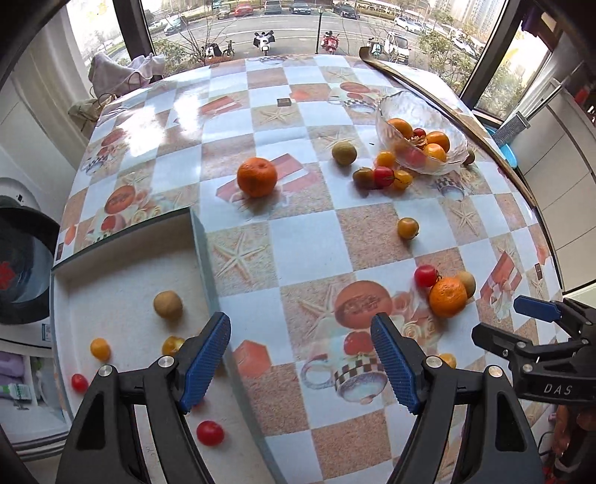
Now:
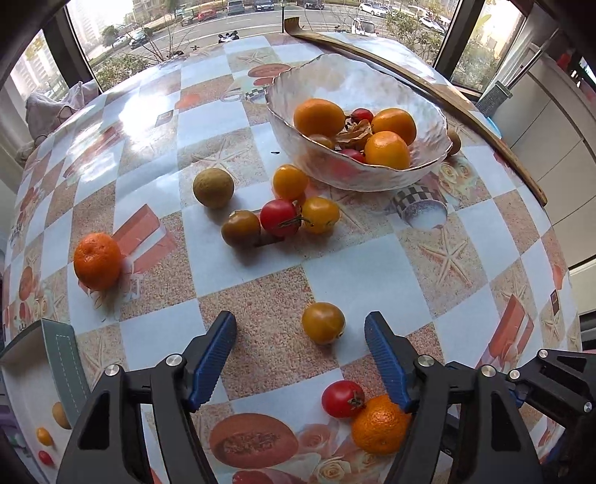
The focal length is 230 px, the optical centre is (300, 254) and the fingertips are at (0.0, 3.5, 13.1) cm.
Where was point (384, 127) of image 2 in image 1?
[433, 141]
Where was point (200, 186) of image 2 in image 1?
[340, 150]
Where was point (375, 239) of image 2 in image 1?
[427, 198]
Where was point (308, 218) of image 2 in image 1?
[398, 178]
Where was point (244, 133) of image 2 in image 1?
[350, 128]
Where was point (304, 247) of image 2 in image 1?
[393, 194]
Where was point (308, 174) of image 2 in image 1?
[394, 158]
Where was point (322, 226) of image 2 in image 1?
[405, 184]
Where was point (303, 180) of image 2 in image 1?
[393, 160]
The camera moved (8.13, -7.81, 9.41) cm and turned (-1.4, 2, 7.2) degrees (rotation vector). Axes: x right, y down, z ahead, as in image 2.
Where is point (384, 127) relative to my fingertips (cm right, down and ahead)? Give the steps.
Same point in image 1: (433, 141)
Lens distortion: too large to triangulate
Estimated depth: about 13.9 cm
Right of the camera: about 6.0 cm
Down from the camera: about -9.1 cm
From the fingertips = (right, down, depth) - fingertips = (6.0, -9.1, 13.9) - (0.0, 3.5, 13.1) = (6.0, -12.6, 0.8) cm
Would the fingertips close on that exact spot? no
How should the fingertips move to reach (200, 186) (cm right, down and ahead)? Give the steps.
Same point in image 1: (340, 150)
Lens distortion: too large to triangulate
Estimated depth: about 12.6 cm
Right of the camera: about -6.0 cm
Down from the camera: about -4.1 cm
From the fingertips = (right, down, depth) - fingertips = (-6.0, -4.1, 12.6) - (0.0, 3.5, 13.1) = (-6.0, -7.6, -0.5) cm
Would the fingertips close on that exact spot? no
